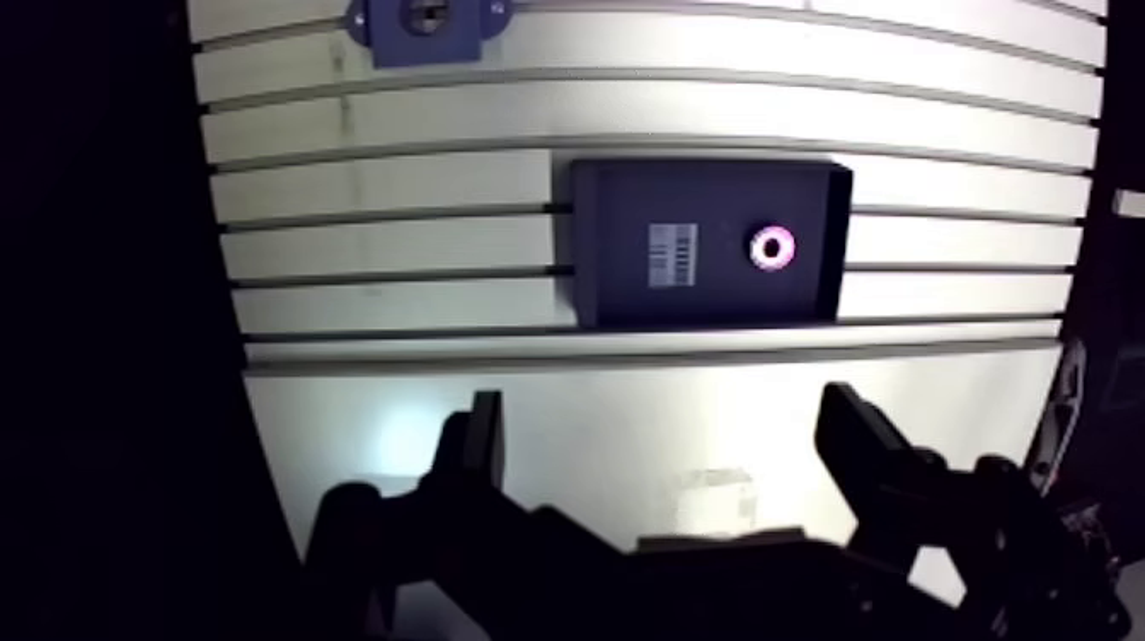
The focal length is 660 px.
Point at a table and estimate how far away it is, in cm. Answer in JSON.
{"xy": [394, 186], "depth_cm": 47.4}
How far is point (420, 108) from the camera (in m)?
0.450
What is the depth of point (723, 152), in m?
0.464
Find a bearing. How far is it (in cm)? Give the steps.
Position in the image: (771, 248)
Edge pixels: (771, 225), (771, 270)
Size in the image = 270 - 225 = 45 px
True size ≈ 3.4 cm
Distance = focal length · true size / size in the image = 660 · 3.4 / 45 = 49.9 cm
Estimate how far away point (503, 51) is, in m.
0.433
